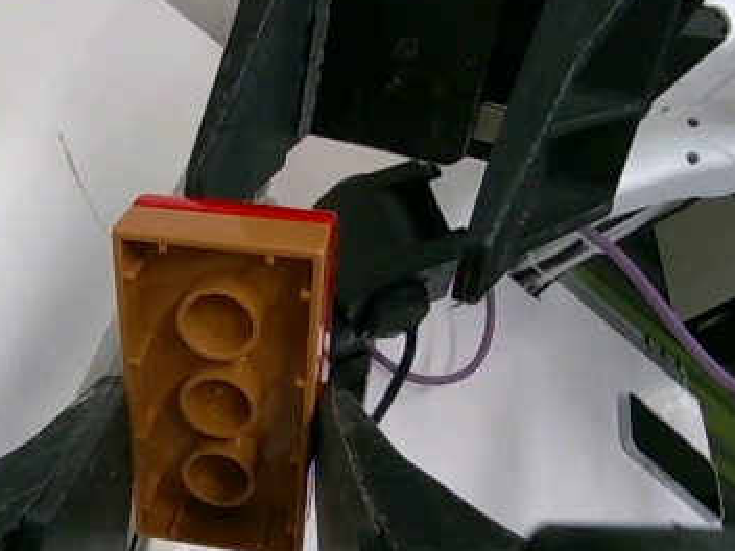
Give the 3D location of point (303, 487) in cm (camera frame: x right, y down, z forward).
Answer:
(-1.1, 3.6, 13.9)

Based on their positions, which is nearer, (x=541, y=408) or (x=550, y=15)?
(x=550, y=15)

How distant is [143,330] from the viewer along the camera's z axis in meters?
0.128

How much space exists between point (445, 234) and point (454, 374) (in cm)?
22.8

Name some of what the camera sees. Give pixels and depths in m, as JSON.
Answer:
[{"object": "orange-brown lego", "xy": [222, 393], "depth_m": 0.133}]

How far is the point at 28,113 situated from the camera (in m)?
0.505

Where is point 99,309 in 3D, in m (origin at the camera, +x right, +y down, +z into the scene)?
(-0.157, 0.020, 0.466)

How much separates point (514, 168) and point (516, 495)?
551 millimetres

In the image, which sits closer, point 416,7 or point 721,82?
point 416,7

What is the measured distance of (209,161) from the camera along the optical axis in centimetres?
14.7

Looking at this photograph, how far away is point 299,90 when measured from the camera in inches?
7.46

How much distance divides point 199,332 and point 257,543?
0.142 ft

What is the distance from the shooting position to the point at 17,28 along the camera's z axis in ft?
1.768

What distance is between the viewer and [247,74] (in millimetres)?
154

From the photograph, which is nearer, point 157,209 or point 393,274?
point 157,209

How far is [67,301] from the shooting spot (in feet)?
1.486

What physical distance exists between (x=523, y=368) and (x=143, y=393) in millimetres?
654

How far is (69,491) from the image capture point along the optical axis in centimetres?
8.9
